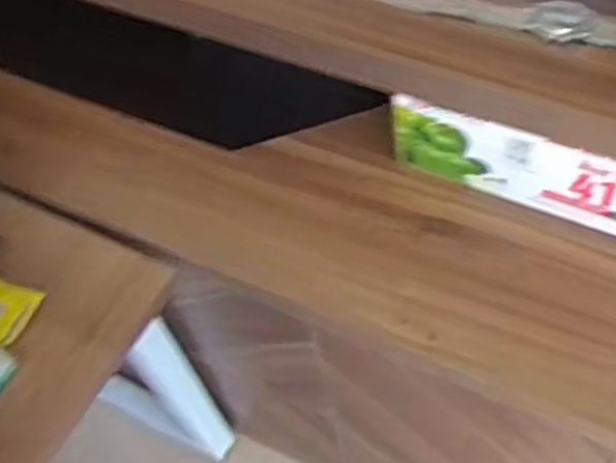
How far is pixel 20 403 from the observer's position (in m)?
0.828

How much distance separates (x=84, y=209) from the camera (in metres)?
0.952

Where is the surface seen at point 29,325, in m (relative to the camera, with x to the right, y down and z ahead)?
(-0.304, 0.104, 0.872)

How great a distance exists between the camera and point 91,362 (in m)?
0.848

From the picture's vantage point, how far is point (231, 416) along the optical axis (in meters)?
1.440

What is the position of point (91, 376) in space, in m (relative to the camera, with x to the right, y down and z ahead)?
(-0.232, 0.156, 0.852)

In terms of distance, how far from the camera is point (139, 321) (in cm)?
87.8

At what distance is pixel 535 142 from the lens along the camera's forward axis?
0.804 meters

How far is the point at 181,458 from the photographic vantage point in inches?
59.18

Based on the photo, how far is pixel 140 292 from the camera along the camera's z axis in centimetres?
87.1

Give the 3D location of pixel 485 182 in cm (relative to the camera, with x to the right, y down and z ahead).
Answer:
(21.0, -5.7, 89.3)

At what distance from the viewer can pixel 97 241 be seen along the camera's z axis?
2.977ft
